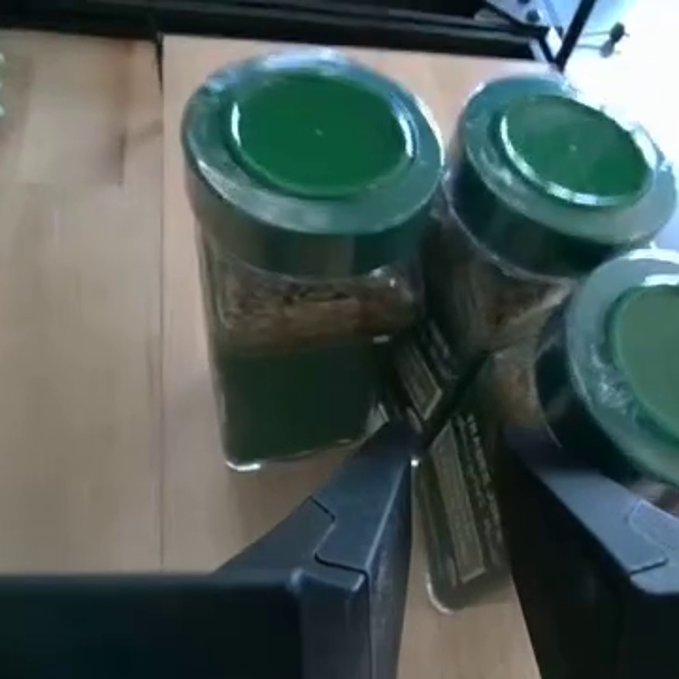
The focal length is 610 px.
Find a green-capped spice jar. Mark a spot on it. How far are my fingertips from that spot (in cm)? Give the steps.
Where the fingertips would meet: at (458, 443), depth ≈ 10.9 cm
Green-capped spice jar: at (310, 140), depth ≈ 10.3 cm
Forward = object depth − fingertip depth = 10.3 − 10.9 = -0.6 cm
Right of the fingertips ≈ -2.6 cm
Down from the fingertips ≈ -5.2 cm
Distance = √(forward² + right² + down²) = √((-0.6)² + (-2.6)² + (-5.2)²) = 5.8 cm
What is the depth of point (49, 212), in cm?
26.1
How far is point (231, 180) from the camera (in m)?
0.097
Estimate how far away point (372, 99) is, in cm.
11.1
